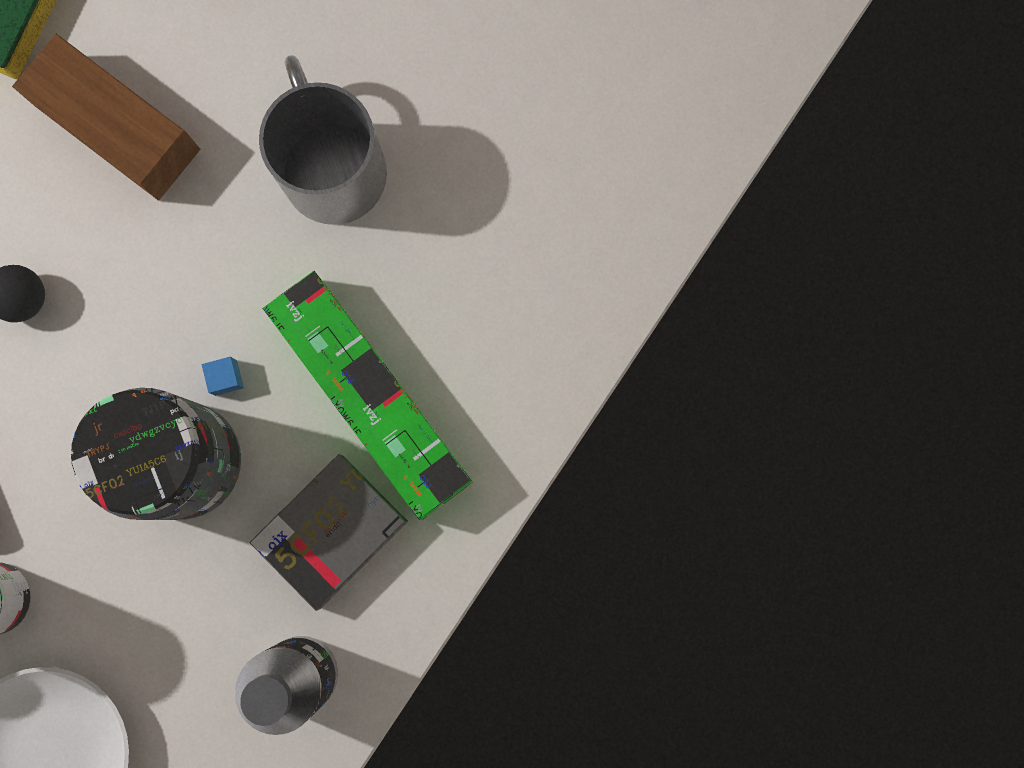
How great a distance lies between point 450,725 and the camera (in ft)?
5.682

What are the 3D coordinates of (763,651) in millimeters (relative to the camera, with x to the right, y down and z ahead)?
(359, 382, 1744)

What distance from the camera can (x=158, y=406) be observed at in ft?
2.596

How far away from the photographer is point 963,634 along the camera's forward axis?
1747 millimetres

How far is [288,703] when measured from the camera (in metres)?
0.766

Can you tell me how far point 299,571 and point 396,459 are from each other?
107 millimetres

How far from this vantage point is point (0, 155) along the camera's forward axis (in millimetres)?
939

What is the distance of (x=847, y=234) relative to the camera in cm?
181.0

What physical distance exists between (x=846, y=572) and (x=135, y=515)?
3.987 feet

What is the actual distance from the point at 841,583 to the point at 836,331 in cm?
36.6

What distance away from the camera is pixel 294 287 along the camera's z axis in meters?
0.889

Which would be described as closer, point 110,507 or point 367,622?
point 110,507

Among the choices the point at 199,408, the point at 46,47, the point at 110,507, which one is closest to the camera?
the point at 110,507

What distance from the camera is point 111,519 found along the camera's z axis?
90.9 centimetres

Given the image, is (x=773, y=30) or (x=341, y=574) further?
(x=773, y=30)

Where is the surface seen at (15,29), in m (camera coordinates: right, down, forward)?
(-0.374, -0.267, 0.919)

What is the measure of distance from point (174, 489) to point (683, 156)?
1.485ft
